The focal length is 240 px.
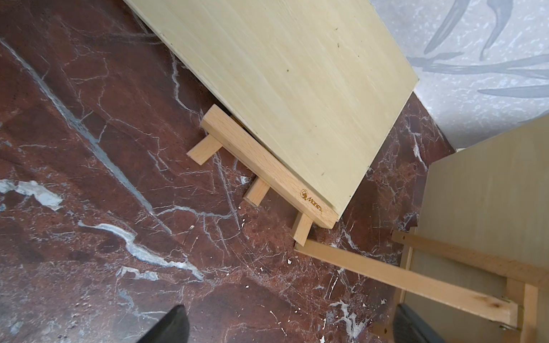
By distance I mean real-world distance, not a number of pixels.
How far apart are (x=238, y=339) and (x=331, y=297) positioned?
5.84 inches

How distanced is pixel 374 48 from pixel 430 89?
23.5 centimetres

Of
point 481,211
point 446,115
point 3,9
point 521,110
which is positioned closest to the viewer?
point 3,9

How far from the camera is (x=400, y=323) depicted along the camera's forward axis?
0.277ft

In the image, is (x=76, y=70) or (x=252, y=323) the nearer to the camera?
(x=76, y=70)

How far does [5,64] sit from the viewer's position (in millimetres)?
216

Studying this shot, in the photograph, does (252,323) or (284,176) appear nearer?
(284,176)

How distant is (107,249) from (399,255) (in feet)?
1.504

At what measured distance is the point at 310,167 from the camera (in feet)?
1.009

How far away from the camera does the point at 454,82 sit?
0.484 metres

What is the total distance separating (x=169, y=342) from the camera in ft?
0.265

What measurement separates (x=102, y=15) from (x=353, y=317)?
0.485m

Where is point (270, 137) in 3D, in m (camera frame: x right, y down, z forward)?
(-0.004, -0.037, 0.290)

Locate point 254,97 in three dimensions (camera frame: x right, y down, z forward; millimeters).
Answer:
(-22, -80, 286)

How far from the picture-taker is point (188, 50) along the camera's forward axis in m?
0.267

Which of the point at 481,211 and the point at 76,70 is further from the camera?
the point at 481,211

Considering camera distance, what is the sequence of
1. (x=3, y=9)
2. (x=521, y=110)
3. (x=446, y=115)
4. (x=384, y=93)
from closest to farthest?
(x=3, y=9)
(x=384, y=93)
(x=521, y=110)
(x=446, y=115)

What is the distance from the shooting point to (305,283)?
1.111ft

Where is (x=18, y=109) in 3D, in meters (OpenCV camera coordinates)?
(-0.212, -0.048, 0.217)

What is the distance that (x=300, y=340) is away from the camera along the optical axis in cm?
32.7

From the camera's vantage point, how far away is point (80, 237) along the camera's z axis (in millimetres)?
227

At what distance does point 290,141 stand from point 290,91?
6.0 centimetres

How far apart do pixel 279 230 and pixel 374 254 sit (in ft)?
0.661
